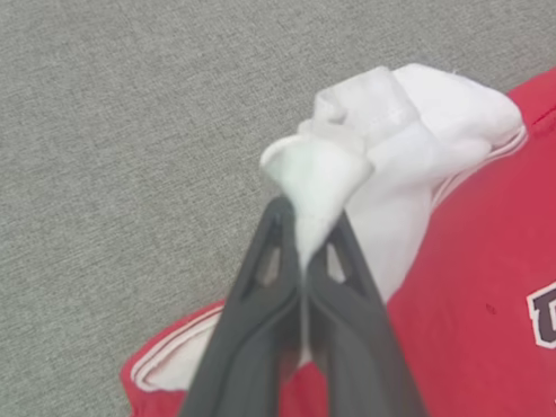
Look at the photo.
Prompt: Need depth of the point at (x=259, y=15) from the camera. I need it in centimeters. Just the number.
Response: 30

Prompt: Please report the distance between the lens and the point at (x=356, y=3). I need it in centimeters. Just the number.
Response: 30

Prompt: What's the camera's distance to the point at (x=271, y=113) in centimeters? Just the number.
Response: 27

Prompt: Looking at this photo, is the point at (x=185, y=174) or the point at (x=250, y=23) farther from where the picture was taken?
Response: point at (x=250, y=23)

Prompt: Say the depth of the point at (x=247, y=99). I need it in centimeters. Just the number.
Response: 27

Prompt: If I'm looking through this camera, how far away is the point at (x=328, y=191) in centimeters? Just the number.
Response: 9

